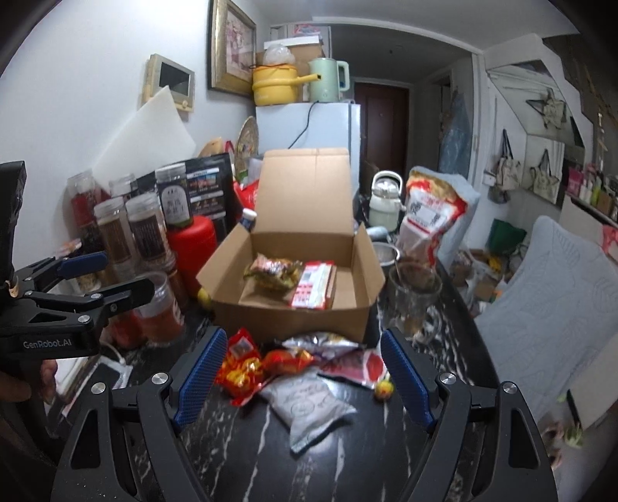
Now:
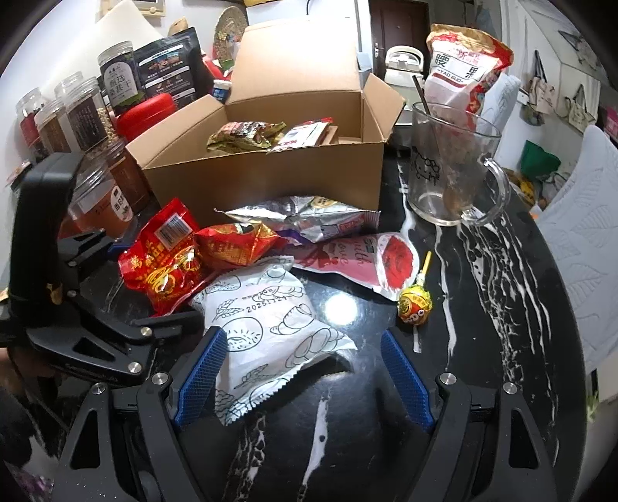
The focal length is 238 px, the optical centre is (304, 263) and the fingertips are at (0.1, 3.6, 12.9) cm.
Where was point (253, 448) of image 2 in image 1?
[306, 465]
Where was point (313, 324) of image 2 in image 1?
[336, 402]
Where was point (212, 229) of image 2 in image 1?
[276, 353]
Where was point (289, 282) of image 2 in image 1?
[319, 381]
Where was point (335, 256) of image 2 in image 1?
[340, 366]
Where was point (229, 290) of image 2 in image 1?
[289, 386]
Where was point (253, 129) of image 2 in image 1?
[280, 269]
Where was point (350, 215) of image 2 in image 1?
[350, 347]
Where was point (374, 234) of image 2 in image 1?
[362, 351]
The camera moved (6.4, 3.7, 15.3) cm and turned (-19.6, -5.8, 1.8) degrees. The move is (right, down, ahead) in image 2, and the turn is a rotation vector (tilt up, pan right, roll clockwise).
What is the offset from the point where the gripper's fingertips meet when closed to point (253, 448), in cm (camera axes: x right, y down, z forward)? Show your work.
Same point in image 1: (306, 465)
Lens distortion: too large to triangulate
Depth ≈ 11.3 cm
Right of the camera ≈ -3.2 cm
Down from the camera ≈ 11.5 cm
From the fingertips = (right, down, depth) - fingertips = (-3.2, 11.5, 11.3) - (0.1, 3.6, 12.9) = (-3.3, 7.9, -1.6) cm
If I closed now, would that point be between the fingertips? no
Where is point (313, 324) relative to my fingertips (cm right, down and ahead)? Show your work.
Same point in image 1: (336, 402)
Lens distortion: too large to triangulate
Depth ≈ 13.0 cm
Right of the camera = (x - centre x) · depth / focal length = (313 - 304) · 13.0 / 238 = 0.5 cm
Down from the camera = (y - centre y) · depth / focal length = (324 - 263) · 13.0 / 238 = 3.3 cm
From the fingertips = (right, down, depth) - fingertips = (0.5, 3.3, 13.0) - (0.1, 3.6, 12.9) = (0.4, -0.3, 0.1) cm
If I closed now, would that point be between the fingertips? yes
